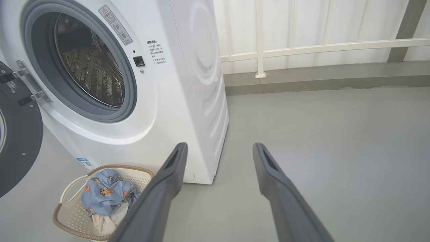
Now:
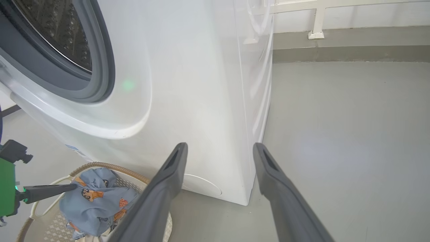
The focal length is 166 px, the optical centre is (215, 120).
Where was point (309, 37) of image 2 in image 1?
[256, 76]
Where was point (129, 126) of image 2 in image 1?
[137, 135]
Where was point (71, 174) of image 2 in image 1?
[88, 174]
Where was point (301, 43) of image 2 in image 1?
[250, 81]
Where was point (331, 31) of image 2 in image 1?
[272, 71]
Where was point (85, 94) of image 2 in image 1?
[112, 117]
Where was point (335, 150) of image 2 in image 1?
[267, 149]
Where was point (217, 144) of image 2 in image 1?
[188, 138]
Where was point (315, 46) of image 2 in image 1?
[259, 83]
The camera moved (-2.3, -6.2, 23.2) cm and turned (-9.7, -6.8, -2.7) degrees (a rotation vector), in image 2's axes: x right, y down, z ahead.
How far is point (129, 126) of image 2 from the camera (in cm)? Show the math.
Same point in image 1: (137, 135)
Lens distortion: small
With the camera's turn undone = (137, 135) rotated by (9.7, 6.8, 2.7) degrees = (160, 104)
Parallax in x = 160 − 129 = 31 px
Pixels from centre = 160 − 215 = -55 px
Depth = (focal length × move right − pixels from centre × move ahead) ÷ parallax = (166 × (-2.3) − (-55) × 23.2) ÷ 31 = (-381.8 − (-1276)) ÷ 31 = 894.2 ÷ 31 = 28.8 cm
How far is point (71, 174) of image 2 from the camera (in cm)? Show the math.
Same point in image 1: (88, 174)
Lens distortion: too large to triangulate
Depth by eye ≈ 38.2 cm
